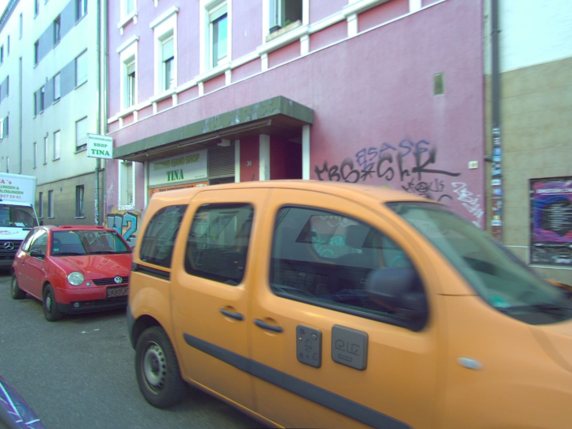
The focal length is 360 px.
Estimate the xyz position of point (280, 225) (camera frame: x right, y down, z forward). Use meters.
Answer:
(-0.03, 0.07, 2.15)

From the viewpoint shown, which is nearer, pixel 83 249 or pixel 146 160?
pixel 83 249

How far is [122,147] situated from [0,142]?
79.0 ft

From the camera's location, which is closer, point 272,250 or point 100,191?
point 272,250

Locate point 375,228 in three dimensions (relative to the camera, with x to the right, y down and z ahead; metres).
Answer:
(0.49, 0.08, 1.93)

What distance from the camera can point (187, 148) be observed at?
9545mm

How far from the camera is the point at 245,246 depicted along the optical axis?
4.14 meters

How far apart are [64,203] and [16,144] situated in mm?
10566

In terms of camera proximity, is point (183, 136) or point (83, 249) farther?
point (183, 136)

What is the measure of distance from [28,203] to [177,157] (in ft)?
19.9

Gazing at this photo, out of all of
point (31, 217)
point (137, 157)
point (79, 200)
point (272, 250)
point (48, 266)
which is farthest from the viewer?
point (79, 200)

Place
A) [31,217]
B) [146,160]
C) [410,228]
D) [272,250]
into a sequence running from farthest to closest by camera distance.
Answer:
1. [31,217]
2. [146,160]
3. [272,250]
4. [410,228]

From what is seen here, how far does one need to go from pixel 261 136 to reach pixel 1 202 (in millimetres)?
8912

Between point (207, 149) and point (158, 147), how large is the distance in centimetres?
130

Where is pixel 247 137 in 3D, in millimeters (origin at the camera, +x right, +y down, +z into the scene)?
(-883, -1728, 8189)

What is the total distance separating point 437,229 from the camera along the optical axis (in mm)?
1668

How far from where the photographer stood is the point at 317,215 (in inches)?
79.5

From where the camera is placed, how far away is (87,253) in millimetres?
7090

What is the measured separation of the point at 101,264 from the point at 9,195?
890cm

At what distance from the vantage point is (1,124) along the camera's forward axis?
87.9ft

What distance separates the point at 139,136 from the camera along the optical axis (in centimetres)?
1182

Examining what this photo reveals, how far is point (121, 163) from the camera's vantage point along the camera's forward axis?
42.1 ft

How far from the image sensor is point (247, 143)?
8.20m
